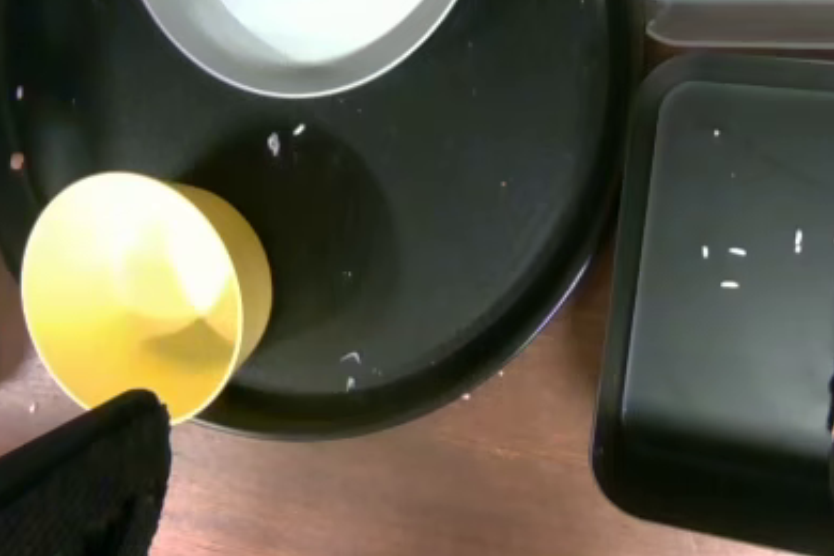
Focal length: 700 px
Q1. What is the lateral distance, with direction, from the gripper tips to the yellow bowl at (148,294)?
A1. Left 18.5 centimetres.

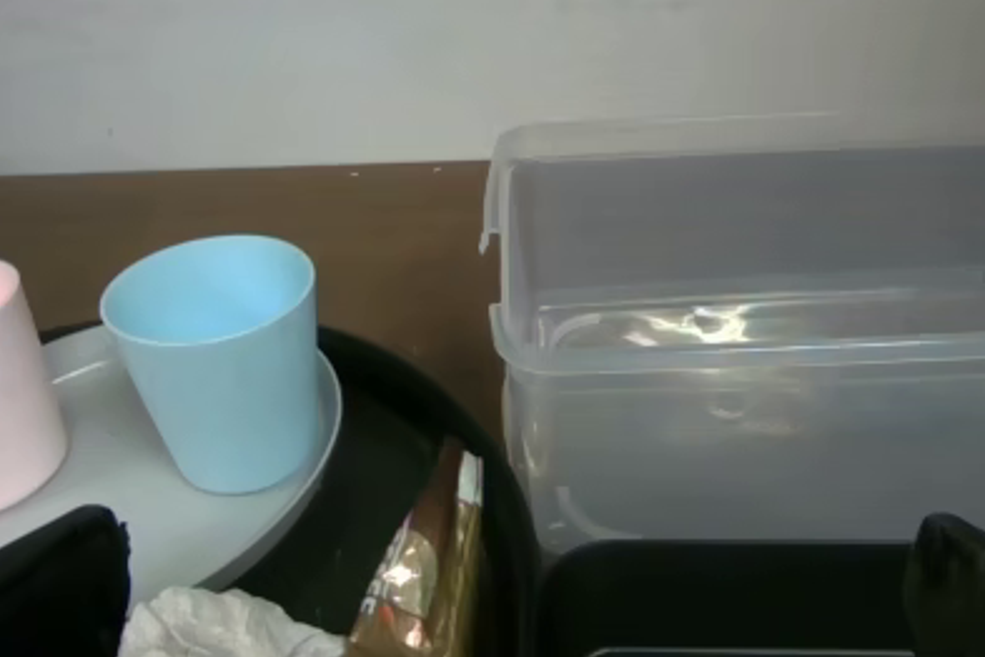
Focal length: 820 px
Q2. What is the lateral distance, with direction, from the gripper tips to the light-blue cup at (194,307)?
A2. Left 13.0 centimetres.

